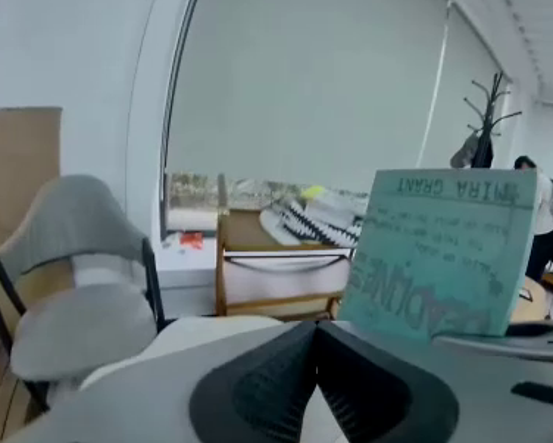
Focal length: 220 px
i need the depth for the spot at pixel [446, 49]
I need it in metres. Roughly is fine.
1.18 metres, roughly.
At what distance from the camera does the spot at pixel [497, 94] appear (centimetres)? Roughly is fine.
That's 87 centimetres.
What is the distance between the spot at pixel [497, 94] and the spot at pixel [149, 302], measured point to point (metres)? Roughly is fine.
About 2.10 metres, straight-line.
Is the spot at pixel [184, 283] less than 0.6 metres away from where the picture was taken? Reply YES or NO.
NO
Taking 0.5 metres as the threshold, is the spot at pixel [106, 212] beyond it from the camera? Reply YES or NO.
YES
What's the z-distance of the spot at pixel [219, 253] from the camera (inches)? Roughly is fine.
Maybe 25 inches.
